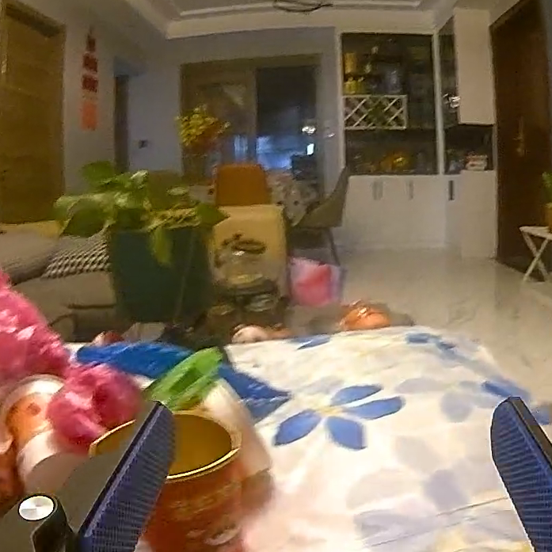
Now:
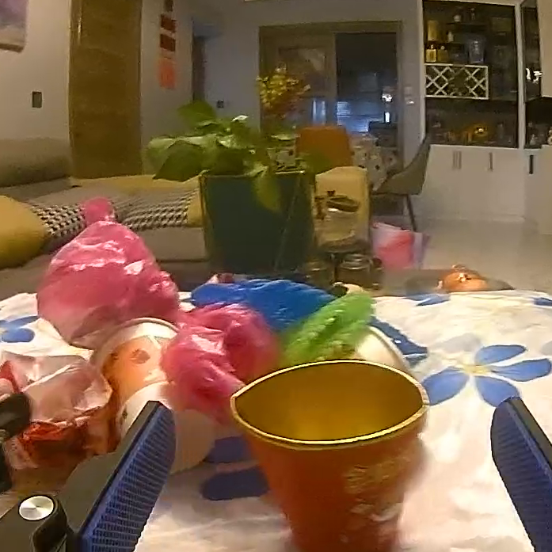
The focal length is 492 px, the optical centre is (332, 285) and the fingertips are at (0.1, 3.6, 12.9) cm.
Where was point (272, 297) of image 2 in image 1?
[137, 356]
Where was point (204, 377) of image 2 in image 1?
[76, 427]
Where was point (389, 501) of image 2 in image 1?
[220, 528]
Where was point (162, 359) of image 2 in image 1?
[48, 412]
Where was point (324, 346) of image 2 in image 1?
[177, 398]
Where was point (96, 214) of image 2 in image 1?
out of view
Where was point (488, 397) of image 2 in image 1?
[335, 436]
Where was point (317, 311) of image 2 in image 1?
[174, 367]
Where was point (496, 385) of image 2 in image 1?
[344, 424]
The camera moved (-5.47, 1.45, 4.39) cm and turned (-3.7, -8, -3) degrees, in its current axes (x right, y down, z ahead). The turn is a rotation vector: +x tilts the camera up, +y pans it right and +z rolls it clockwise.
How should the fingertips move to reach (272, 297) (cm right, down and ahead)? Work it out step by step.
Match in image 1: (137, 356)
Lens distortion: too large to triangulate
Depth by eye ~ 28.0 cm
Right of the camera = (x - centre x) * depth / focal length = (272 - 332) * 28.0 / 492 = -3.4 cm
Down from the camera = (y - centre y) * depth / focal length = (297 - 285) * 28.0 / 492 = 0.7 cm
Offset = (right, down, depth) - fingertips = (-3.4, 0.7, 28.0) - (0.1, 3.6, 12.9) = (-3.5, -2.9, 15.1) cm
Between the fingers? no
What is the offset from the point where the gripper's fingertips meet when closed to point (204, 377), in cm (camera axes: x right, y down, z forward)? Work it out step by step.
Match in image 1: (76, 427)
Lens distortion: too large to triangulate
Depth by eye ~ 23.3 cm
Right of the camera ~ -6.3 cm
Down from the camera ~ 4.5 cm
Offset = (right, down, depth) - fingertips = (-6.3, 4.5, 23.3) - (0.1, 3.6, 12.9) = (-6.4, 0.9, 10.4) cm
Between the fingers? no
